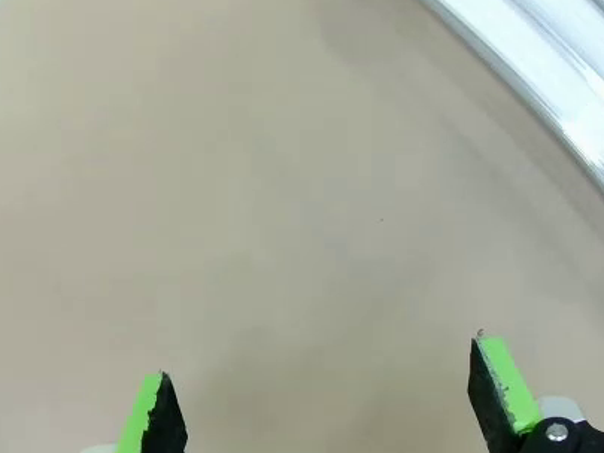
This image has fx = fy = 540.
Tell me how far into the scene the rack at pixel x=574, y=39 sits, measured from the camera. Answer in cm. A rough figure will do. 23 centimetres
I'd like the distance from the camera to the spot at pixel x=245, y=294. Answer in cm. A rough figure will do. 26 centimetres
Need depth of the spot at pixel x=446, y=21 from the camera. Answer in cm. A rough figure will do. 25 centimetres
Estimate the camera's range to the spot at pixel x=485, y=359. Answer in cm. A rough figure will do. 12 centimetres
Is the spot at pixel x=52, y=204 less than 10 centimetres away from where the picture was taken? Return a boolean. false
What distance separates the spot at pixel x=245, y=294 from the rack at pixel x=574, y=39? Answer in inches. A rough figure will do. 8 inches
